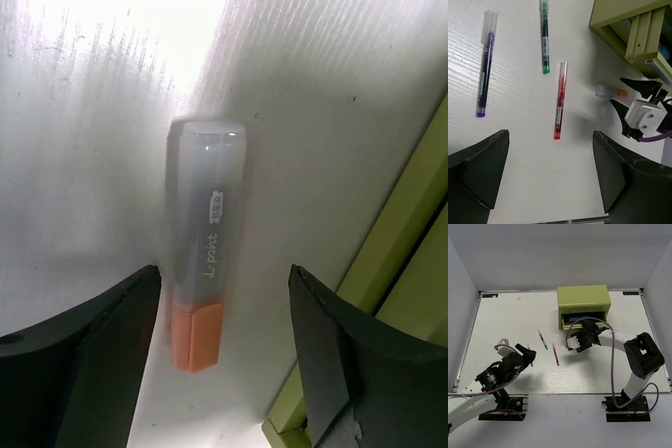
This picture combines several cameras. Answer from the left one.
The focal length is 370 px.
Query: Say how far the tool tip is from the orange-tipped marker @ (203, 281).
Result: Estimated at 0.9 cm.
